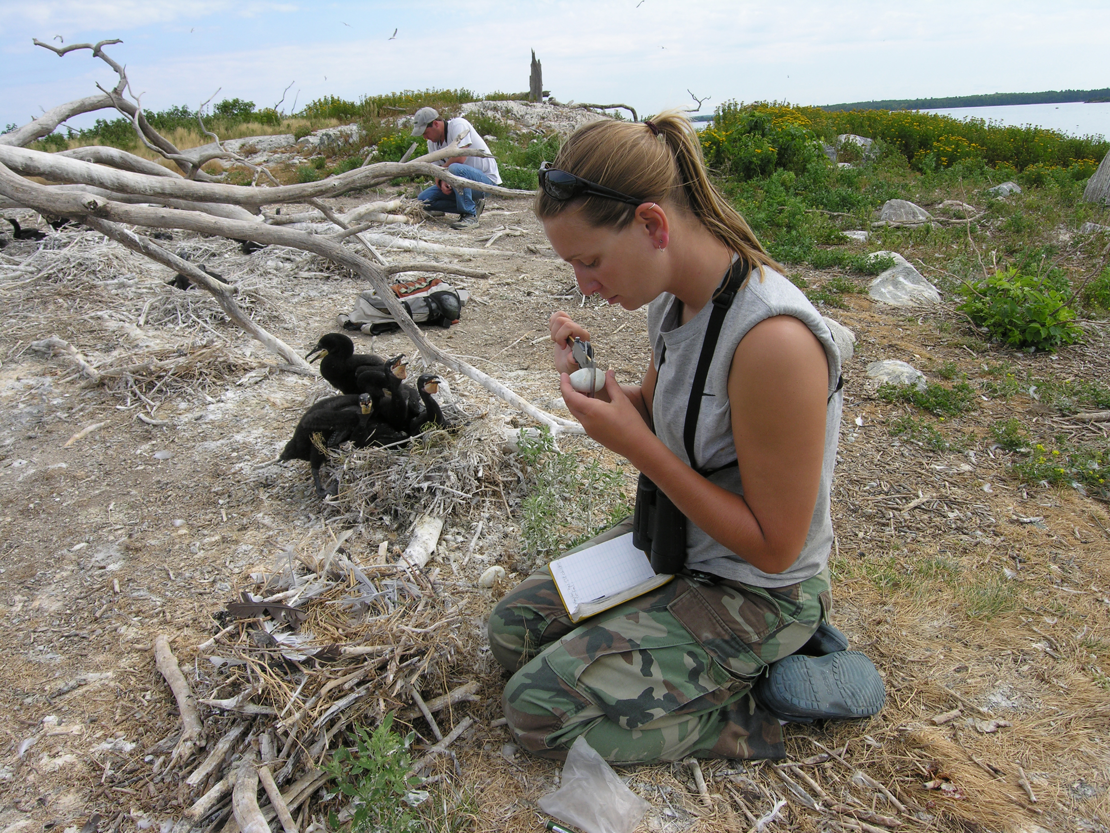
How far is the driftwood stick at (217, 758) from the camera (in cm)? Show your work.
Opposite edges: (246, 721), (191, 787)
True size ≈ 27.1 cm
Size in pixels = √((246 - 191)² + (787 - 721)²) = 86 px
Focal length ≈ 630 px
Depth = focal length · true size / size in pixels = 630 · 27.1 / 86 = 198.5 cm
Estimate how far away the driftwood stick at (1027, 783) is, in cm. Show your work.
Opposite edges: (1016, 766), (1034, 803)
True size ≈ 12.6 cm
Size in pixels = √((1034 - 1016)² + (803 - 766)²) = 41 px
Depth = focal length · true size / size in pixels = 630 · 12.6 / 41 = 193.6 cm
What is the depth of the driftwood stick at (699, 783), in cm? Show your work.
Opposite edges: (690, 757), (710, 808)
True size ≈ 17.1 cm
Size in pixels = √((710 - 690)² + (808 - 757)²) = 55 px
Depth = focal length · true size / size in pixels = 630 · 17.1 / 55 = 195.9 cm
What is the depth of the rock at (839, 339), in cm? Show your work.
Opposite edges: (825, 316), (844, 361)
True size ≈ 37.5 cm
Size in pixels = √((844 - 825)² + (361 - 316)²) = 49 px
Depth = focal length · true size / size in pixels = 630 · 37.5 / 49 = 482.1 cm
